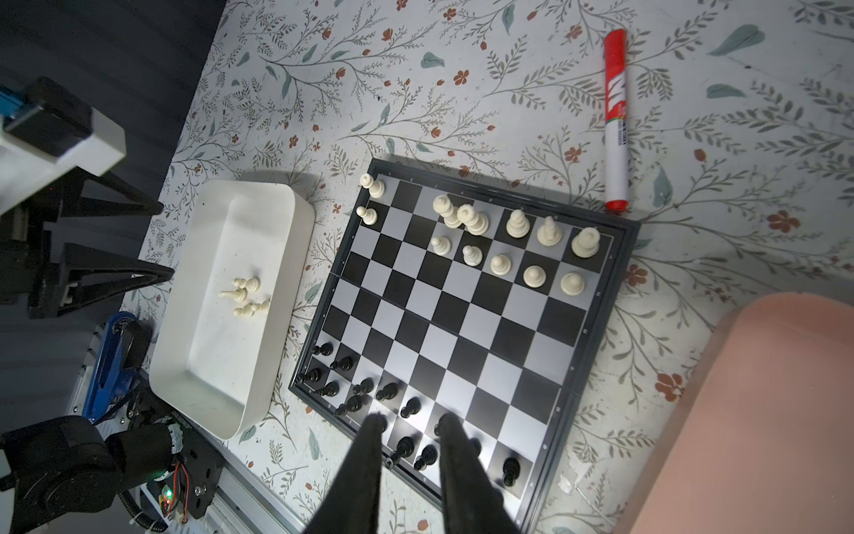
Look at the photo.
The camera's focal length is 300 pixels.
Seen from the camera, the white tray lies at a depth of 40.1cm.
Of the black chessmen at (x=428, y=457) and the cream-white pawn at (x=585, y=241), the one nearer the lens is the cream-white pawn.
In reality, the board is 24.7cm wide.
